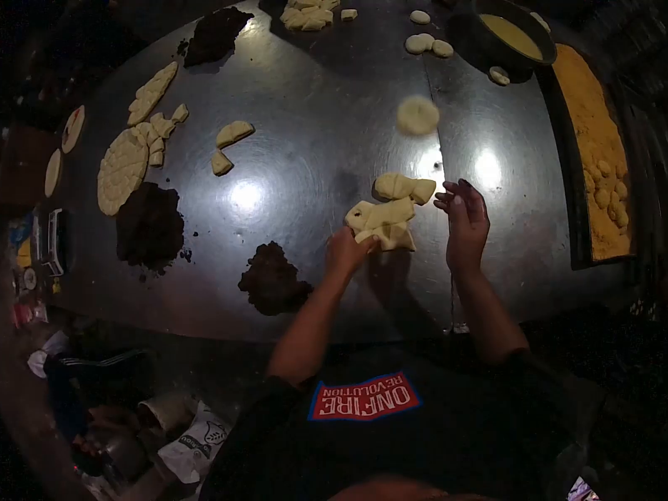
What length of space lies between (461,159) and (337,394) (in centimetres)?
56.5

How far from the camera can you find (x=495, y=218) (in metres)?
0.52

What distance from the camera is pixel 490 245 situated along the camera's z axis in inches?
20.87

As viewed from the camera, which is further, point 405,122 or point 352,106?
point 352,106

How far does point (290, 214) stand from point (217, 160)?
0.868ft

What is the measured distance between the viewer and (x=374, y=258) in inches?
21.48

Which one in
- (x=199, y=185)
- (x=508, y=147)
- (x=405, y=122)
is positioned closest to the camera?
(x=405, y=122)

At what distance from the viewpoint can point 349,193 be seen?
0.57 metres

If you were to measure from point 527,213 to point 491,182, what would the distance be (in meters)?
0.13

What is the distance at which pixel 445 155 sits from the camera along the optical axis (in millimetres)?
546

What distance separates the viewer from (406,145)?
56.0 centimetres

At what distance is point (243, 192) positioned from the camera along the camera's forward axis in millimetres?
602

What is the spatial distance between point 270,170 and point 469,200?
0.46 meters

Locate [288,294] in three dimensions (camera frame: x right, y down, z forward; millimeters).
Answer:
(-107, 104, 594)

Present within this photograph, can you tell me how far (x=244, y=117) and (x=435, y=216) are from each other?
1.857ft

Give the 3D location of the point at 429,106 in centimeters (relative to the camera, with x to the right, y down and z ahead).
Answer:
(13.8, -21.5, 31.9)

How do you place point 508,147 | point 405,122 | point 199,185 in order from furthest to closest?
point 199,185 > point 508,147 > point 405,122

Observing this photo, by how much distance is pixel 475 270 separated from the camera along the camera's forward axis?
338 mm

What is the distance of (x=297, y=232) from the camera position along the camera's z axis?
0.59 meters

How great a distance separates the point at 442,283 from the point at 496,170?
12.47 inches

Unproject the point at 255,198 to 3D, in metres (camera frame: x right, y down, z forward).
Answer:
(-0.193, -0.127, 0.600)

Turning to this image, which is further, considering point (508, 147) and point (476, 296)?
point (508, 147)

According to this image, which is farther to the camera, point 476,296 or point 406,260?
point 406,260
